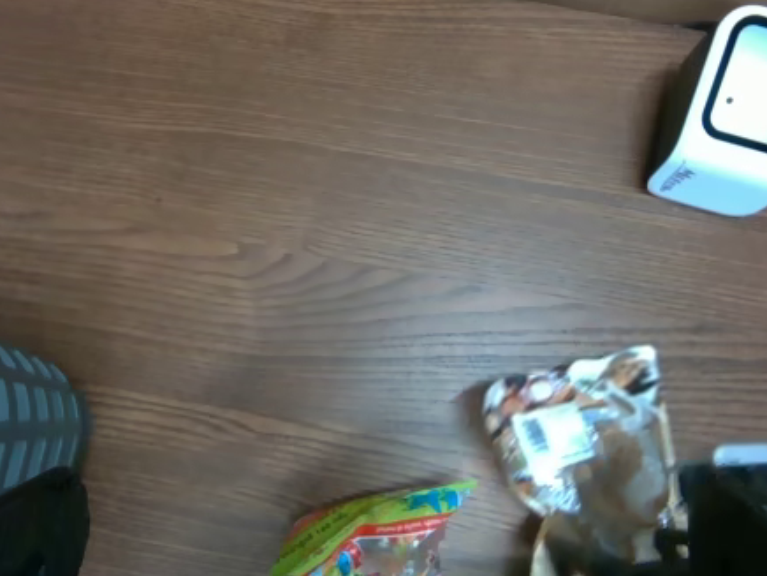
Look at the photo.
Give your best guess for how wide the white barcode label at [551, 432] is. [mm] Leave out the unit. 48
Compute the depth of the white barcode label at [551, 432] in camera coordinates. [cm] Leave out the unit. 38
